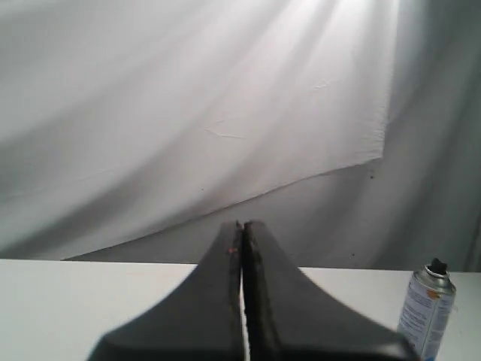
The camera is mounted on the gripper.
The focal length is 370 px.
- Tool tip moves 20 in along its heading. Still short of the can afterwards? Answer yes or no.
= no
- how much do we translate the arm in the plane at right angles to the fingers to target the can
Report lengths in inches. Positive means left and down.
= -8.8, +8.8
